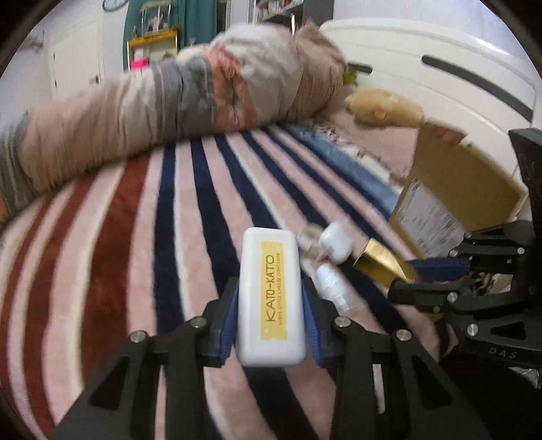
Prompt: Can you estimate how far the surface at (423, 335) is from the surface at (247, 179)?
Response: 358 mm

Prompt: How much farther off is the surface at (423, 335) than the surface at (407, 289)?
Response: 51 mm

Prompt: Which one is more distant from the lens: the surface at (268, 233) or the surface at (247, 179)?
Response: the surface at (247, 179)

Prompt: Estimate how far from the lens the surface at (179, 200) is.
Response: 311 mm

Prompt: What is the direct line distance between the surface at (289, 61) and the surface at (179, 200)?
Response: 459 mm

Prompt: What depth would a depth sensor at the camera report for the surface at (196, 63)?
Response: 393 mm

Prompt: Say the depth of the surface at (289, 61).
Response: 419 mm

